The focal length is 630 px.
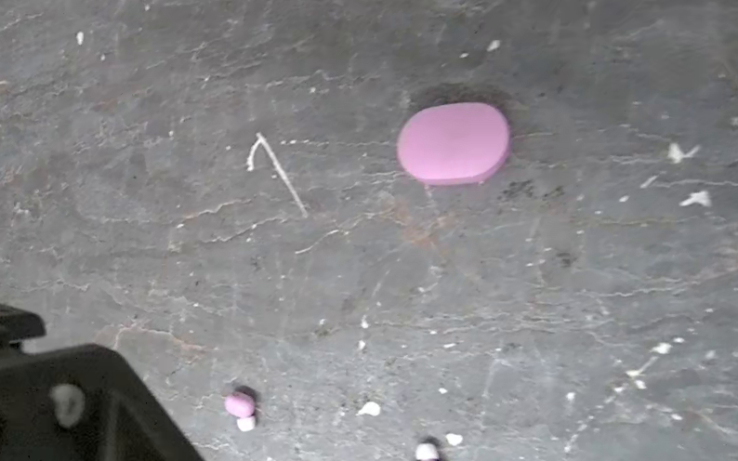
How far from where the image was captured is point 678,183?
38.2cm

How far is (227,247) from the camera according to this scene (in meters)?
0.444

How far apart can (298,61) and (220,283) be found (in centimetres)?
15.3

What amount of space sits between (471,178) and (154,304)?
9.44 inches

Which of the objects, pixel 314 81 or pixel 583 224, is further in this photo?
pixel 314 81

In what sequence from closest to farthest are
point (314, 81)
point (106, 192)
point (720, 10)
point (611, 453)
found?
point (611, 453) → point (720, 10) → point (314, 81) → point (106, 192)

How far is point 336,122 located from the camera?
17.17 inches

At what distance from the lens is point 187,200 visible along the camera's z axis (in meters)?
0.459

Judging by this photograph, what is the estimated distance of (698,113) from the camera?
0.384 metres

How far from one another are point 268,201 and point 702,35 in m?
0.248

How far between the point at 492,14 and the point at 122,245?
0.964 feet

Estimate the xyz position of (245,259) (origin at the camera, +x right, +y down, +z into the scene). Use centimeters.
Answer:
(-9.0, 1.9, 43.9)

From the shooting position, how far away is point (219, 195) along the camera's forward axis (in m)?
0.452

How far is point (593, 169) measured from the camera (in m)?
0.392

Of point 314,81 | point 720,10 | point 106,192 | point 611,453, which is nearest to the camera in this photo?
point 611,453

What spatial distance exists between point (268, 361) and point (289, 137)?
145mm

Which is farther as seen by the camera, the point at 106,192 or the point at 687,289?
the point at 106,192

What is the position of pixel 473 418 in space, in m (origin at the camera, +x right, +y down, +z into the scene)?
(0.057, 0.105, 0.385)

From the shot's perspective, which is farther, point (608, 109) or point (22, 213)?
point (22, 213)

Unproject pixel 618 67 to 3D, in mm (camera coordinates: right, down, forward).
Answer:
(125, -78, 398)

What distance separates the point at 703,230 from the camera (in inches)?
14.78

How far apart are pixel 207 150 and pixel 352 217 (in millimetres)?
124

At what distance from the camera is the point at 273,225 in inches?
17.23
